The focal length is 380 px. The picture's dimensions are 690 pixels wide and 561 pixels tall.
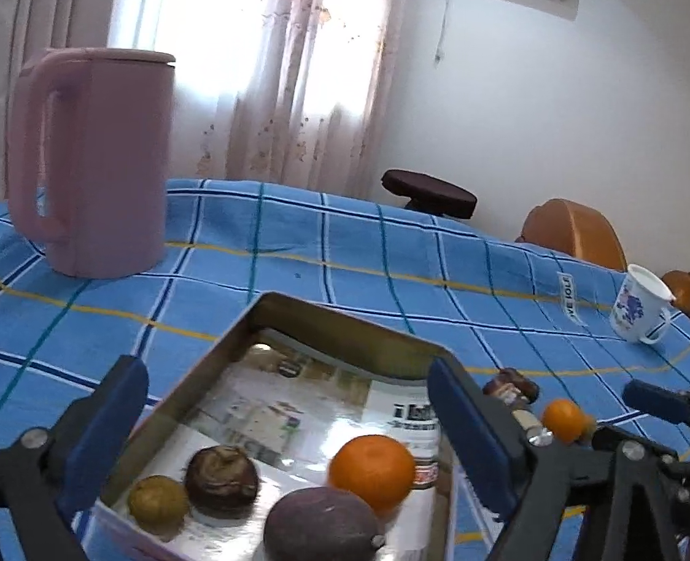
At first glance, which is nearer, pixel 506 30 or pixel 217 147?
pixel 217 147

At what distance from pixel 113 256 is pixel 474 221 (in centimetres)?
255.0

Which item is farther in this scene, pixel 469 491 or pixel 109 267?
pixel 109 267

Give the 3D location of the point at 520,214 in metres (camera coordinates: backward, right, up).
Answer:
(-2.416, 1.254, 0.437)

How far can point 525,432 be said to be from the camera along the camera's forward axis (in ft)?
0.251

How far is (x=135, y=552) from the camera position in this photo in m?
0.109

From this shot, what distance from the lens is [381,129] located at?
2.396m

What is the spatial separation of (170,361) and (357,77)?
2.171 meters

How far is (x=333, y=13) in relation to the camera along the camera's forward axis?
149.9cm

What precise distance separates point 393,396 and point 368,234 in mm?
241

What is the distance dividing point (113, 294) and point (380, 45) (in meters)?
2.341

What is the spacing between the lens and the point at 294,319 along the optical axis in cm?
28.2

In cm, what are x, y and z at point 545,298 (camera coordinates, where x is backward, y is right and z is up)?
(-50.1, 29.9, -3.0)

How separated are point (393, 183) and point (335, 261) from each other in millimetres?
1818

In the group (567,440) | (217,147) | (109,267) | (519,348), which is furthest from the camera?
(217,147)

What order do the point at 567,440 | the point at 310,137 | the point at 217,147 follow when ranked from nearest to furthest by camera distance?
the point at 567,440, the point at 217,147, the point at 310,137

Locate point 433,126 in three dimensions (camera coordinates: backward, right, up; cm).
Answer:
(-245.3, 65.3, 106.6)

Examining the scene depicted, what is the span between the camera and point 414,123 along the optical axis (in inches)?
97.92

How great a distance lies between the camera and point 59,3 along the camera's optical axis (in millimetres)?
473

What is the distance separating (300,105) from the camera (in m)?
1.554

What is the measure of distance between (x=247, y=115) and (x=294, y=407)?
132.6 cm

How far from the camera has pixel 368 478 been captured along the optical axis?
0.166m

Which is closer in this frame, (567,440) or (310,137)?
(567,440)
